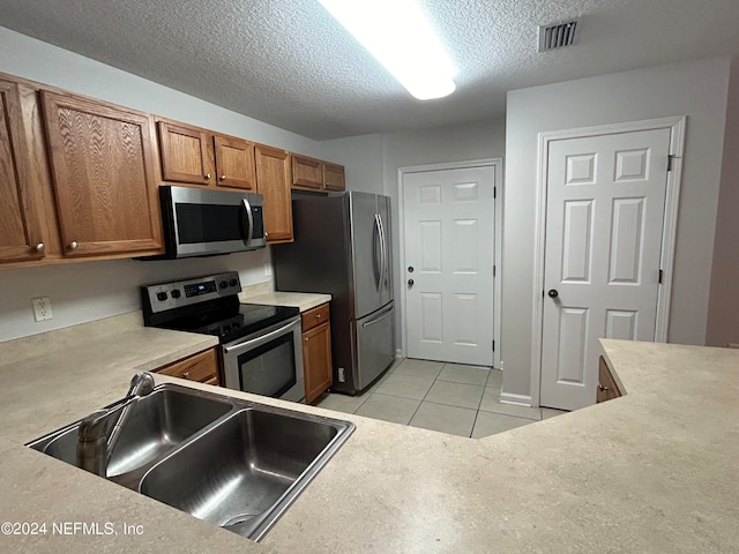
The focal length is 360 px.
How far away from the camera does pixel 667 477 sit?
72cm

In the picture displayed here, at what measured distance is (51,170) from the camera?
58.5 inches

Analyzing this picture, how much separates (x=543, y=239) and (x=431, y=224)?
120cm

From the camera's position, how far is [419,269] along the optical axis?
369 centimetres

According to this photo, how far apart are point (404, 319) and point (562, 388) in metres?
1.62

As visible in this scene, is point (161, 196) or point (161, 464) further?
point (161, 196)

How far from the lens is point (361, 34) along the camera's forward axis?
4.66 ft

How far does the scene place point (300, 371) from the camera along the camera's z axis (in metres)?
2.59

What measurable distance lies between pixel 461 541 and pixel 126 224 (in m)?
1.93

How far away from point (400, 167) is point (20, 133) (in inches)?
112

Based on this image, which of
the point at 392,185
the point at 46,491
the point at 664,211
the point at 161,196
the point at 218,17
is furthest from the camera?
the point at 392,185

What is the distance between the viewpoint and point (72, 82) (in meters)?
1.84

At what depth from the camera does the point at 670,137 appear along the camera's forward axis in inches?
89.0

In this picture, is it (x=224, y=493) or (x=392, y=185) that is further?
(x=392, y=185)

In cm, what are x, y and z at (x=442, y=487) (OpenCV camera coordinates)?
(14, 41, 70)

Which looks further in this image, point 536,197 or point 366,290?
point 366,290

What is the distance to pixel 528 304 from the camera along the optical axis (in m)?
2.71

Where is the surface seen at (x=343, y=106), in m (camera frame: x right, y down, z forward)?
(-0.20, -1.32, 2.78)

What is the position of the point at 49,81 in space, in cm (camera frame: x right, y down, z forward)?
(-157, -96, 175)

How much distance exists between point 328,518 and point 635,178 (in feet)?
8.99

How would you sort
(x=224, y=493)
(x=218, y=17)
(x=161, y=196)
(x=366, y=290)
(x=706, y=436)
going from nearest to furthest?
1. (x=706, y=436)
2. (x=224, y=493)
3. (x=218, y=17)
4. (x=161, y=196)
5. (x=366, y=290)

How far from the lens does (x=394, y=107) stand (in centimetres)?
284

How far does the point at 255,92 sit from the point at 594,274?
8.74 ft
